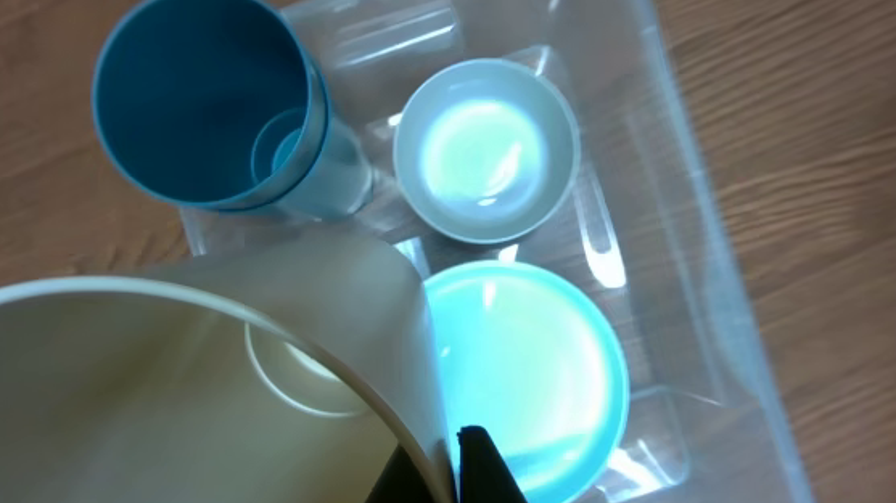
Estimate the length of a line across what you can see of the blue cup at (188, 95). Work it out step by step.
Actual span ~ 9.3 cm
Endpoints: (94, 91), (328, 103)
Span in the image = sqrt((328 - 94)**2 + (103 - 91)**2) = 234 px
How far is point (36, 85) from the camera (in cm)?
42.7
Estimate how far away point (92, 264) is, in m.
0.422
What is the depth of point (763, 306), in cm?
40.1
